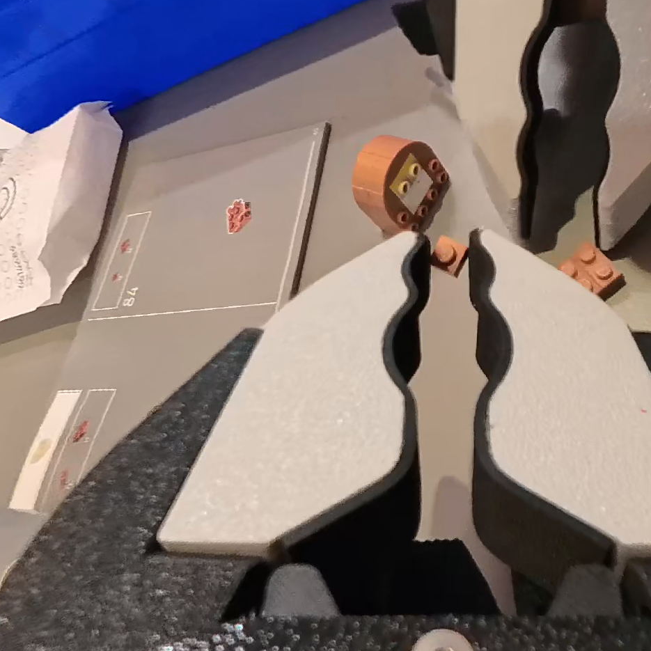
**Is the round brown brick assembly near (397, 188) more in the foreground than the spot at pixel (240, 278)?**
Yes

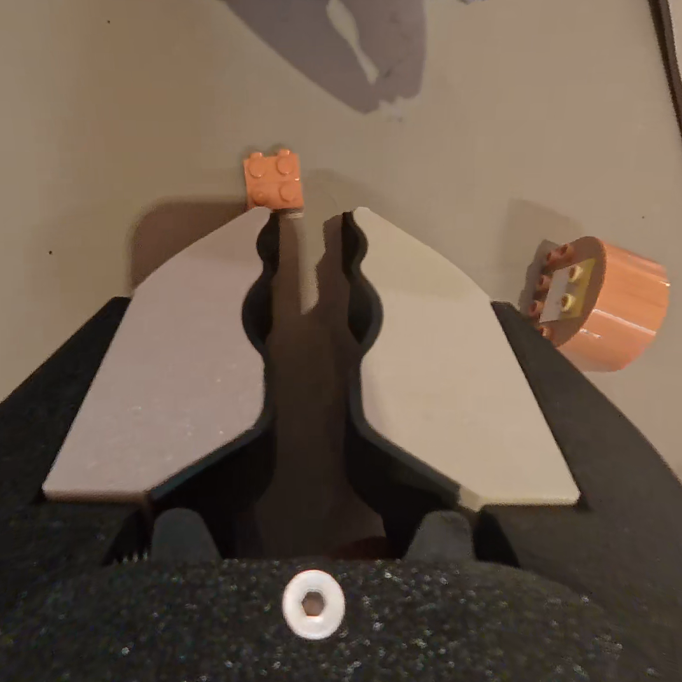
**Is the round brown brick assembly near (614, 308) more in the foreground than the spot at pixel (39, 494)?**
No

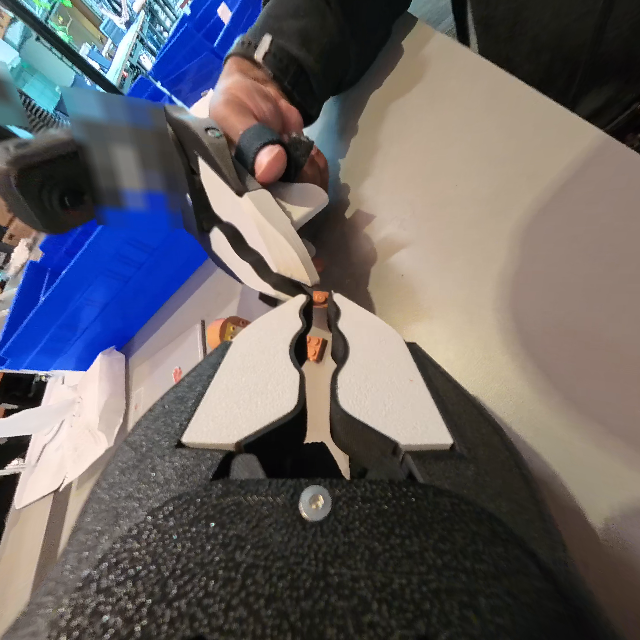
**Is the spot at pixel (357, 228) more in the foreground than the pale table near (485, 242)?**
No

